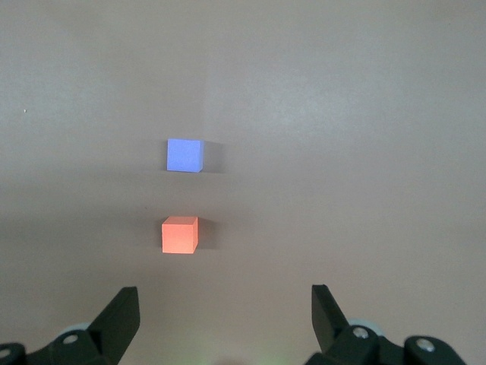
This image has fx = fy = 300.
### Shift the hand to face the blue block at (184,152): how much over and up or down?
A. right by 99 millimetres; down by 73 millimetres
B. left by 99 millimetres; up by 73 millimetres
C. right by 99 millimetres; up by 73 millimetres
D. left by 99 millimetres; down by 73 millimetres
B.

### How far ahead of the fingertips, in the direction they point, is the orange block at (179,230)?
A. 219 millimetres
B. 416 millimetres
B.

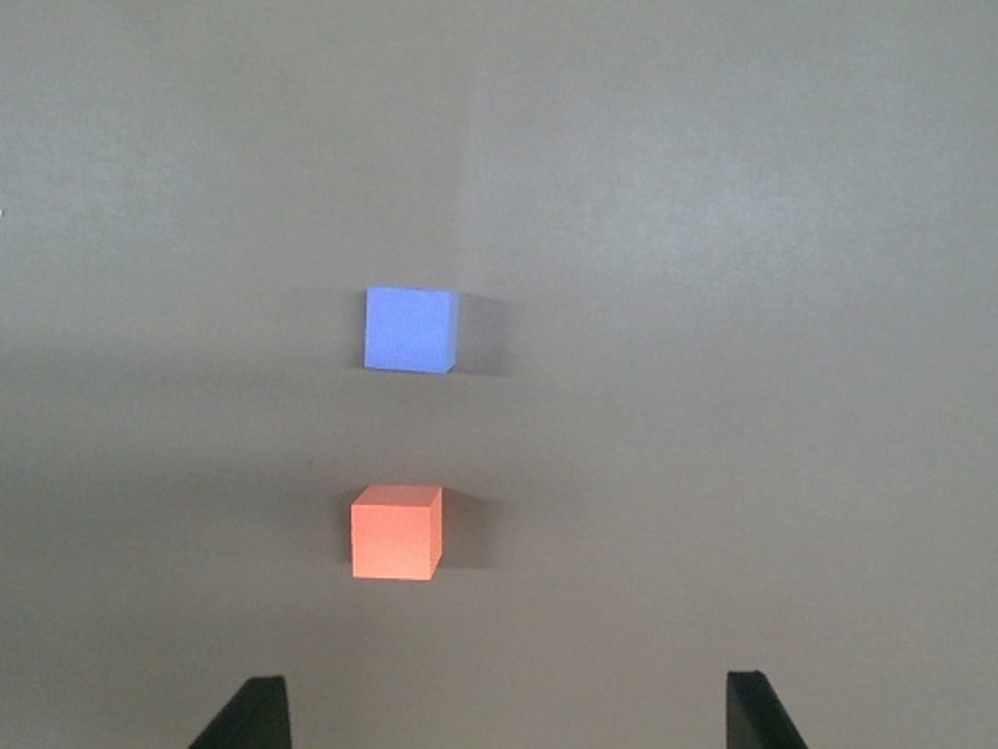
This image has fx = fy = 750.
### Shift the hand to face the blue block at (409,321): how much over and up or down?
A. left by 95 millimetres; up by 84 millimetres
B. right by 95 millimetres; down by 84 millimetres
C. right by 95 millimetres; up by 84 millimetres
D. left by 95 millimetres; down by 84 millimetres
A.

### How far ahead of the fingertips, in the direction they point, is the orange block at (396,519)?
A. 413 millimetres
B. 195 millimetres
A.

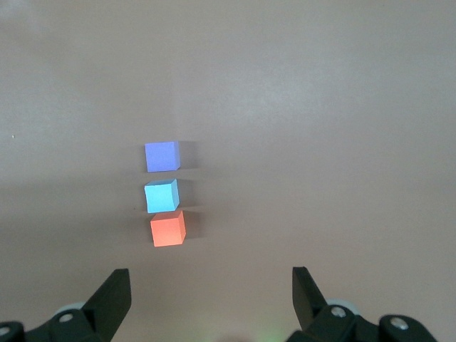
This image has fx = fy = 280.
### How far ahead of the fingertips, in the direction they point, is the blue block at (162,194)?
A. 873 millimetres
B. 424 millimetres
B.

